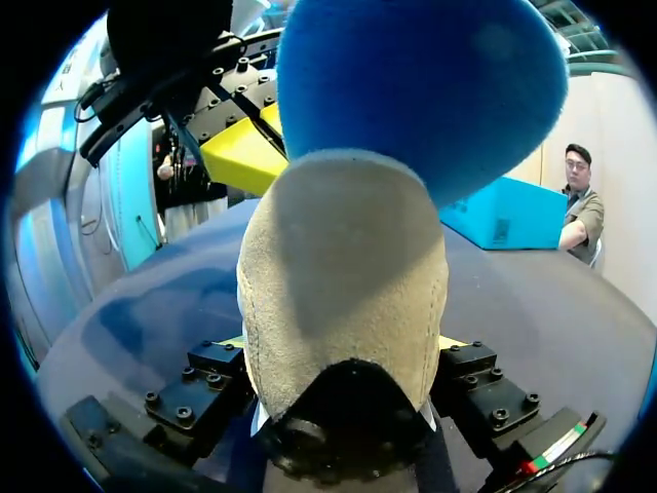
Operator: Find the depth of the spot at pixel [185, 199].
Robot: Approx. 94.2 cm.
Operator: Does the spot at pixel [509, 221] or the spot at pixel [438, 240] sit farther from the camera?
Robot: The spot at pixel [509, 221].
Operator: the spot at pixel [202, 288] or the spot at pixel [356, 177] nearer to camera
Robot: The spot at pixel [356, 177].
